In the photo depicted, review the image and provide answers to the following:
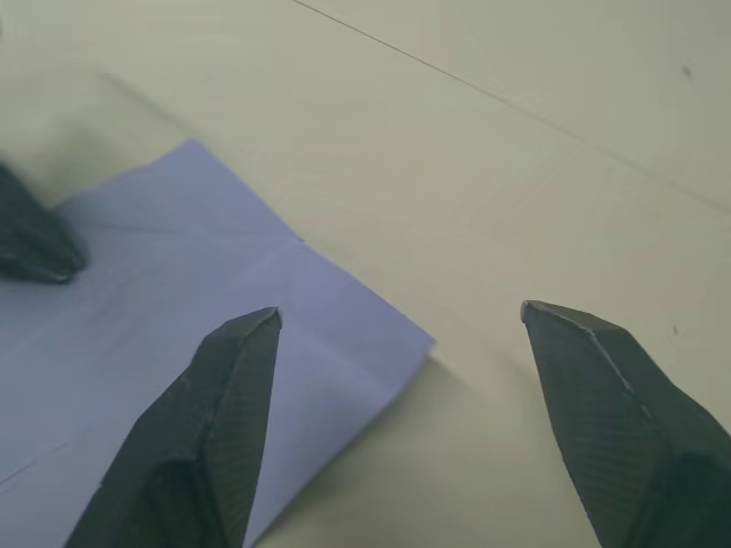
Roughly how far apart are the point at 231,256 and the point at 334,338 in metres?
0.05

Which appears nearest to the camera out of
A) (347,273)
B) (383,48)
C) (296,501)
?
(296,501)

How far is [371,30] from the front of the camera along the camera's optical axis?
27.1cm

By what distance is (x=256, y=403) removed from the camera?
0.08 metres

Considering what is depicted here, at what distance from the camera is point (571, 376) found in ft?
0.26

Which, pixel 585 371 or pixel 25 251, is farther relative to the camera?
pixel 25 251

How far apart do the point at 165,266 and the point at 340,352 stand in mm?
73

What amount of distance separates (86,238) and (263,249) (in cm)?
6.5

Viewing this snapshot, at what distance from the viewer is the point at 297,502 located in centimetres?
11.0

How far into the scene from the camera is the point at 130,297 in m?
0.15

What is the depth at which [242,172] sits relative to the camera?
188 mm

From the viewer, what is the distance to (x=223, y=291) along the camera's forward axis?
5.91 inches

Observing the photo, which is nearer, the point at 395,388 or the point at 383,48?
the point at 395,388

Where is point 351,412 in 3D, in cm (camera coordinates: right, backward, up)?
(-0.4, -12.0, -3.8)

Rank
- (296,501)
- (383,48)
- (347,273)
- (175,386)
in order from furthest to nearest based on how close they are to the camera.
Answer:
(383,48) → (347,273) → (296,501) → (175,386)

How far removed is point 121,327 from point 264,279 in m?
0.05

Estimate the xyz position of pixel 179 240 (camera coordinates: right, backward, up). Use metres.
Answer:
(-0.068, -0.163, 0.011)

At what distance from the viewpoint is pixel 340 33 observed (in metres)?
0.27

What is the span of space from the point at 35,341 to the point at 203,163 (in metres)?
0.09

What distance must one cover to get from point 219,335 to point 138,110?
0.18 meters

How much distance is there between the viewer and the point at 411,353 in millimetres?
131

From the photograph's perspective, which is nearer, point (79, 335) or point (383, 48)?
point (79, 335)

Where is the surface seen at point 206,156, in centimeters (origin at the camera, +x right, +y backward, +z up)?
(-6.9, -19.2, 4.9)
